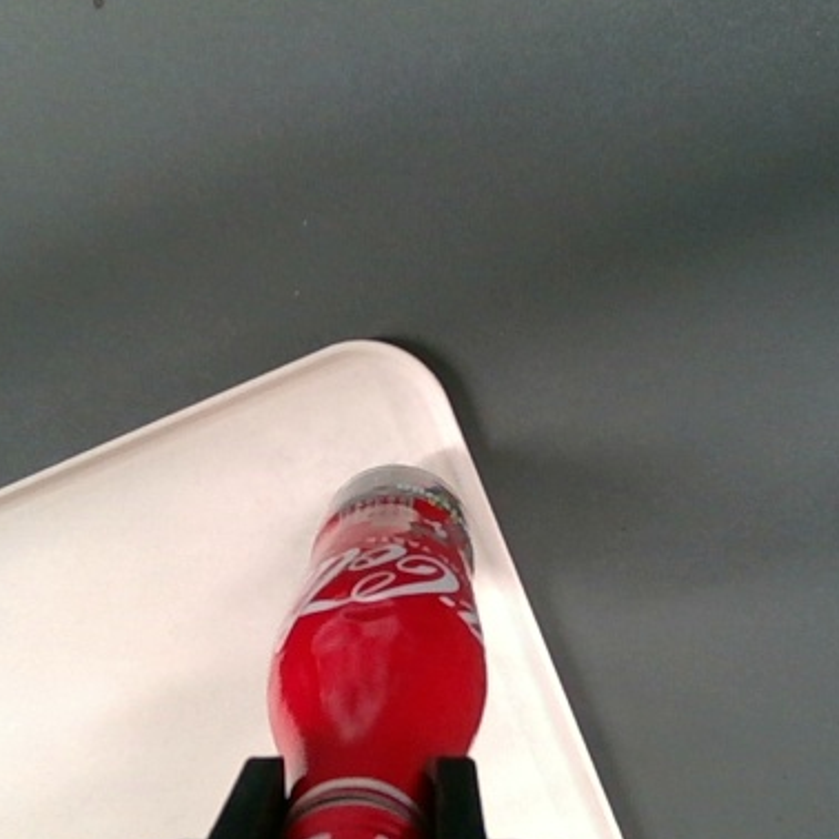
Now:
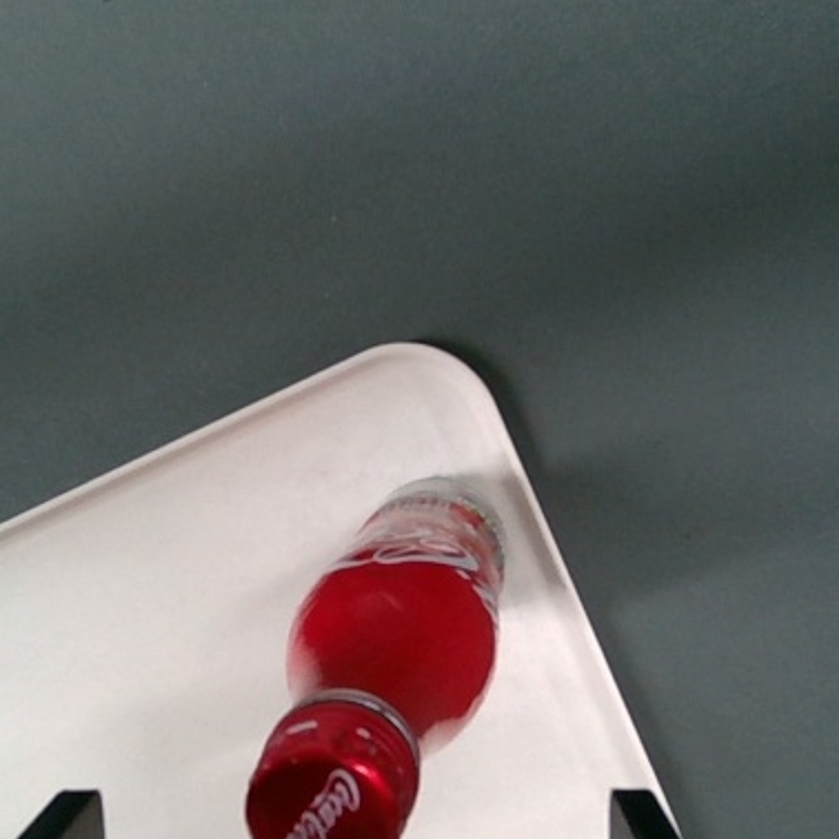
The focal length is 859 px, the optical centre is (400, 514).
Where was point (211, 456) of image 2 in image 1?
[184, 439]
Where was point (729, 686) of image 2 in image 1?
[657, 668]
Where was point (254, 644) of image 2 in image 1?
[219, 617]
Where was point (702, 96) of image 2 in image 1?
[647, 123]
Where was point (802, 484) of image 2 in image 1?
[728, 484]
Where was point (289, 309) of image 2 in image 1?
[261, 305]
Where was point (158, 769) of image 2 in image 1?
[126, 730]
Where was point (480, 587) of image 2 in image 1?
moved
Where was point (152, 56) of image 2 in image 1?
[138, 63]
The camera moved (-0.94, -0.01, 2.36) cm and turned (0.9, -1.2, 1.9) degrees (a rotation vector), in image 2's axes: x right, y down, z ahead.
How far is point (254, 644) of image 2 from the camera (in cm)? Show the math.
Same point in image 1: (219, 617)
Lens distortion: small
With the camera's turn undone = (219, 617) rotated by (-0.9, 1.2, -1.9) degrees = (241, 636)
Shift in x = 241 - 254 = -13 px
Pixels from centre = 241 - 400 = -159 px
Depth = (focal length * move right - pixels from centre * move ahead) / shift = (859 * (-0.94) - (-159) * 2.36) / (-13) = (-807.46 - (-375.24)) / (-13) = -432.22 / (-13) = 33.2 cm
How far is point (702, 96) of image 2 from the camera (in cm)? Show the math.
Same point in image 1: (647, 123)
Lens distortion: small
With the camera's turn undone = (647, 123) rotated by (-0.9, 1.2, -1.9) degrees = (652, 129)
Shift in x = 652 - 702 = -50 px
Pixels from centre = 652 - 400 = 252 px
Depth = (focal length * move right - pixels from centre * move ahead) / shift = (859 * (-0.94) - 252 * 2.36) / (-50) = (-807.46 - 594.72) / (-50) = -1402.18 / (-50) = 28.0 cm
